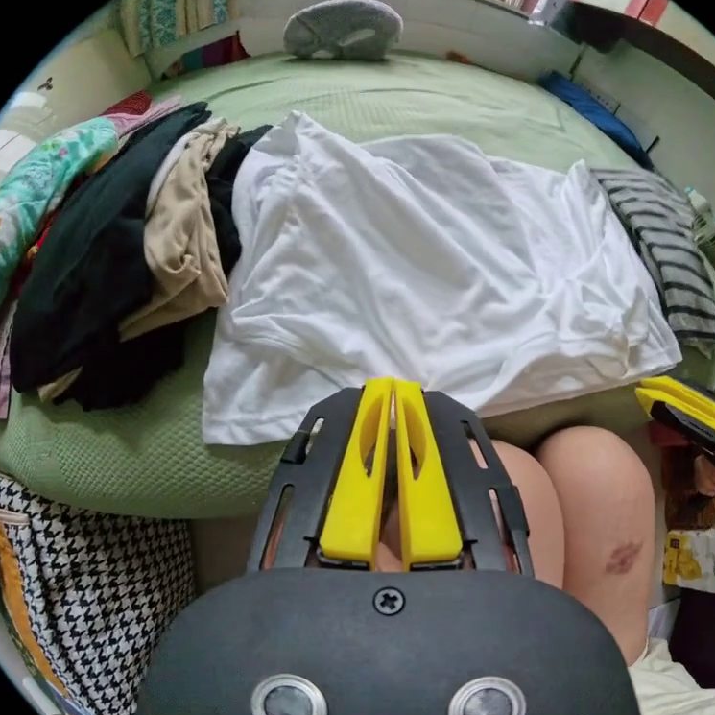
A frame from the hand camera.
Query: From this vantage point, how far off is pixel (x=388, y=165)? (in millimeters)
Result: Approx. 268 mm.
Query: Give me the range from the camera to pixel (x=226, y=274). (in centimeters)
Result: Approx. 22.4 cm.
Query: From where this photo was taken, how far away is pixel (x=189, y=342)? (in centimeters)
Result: Approx. 22.7 cm.
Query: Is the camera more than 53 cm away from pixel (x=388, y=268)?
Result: No.
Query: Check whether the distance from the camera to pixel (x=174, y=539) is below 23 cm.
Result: No.
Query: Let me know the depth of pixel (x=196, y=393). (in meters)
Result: Approx. 0.214 m.
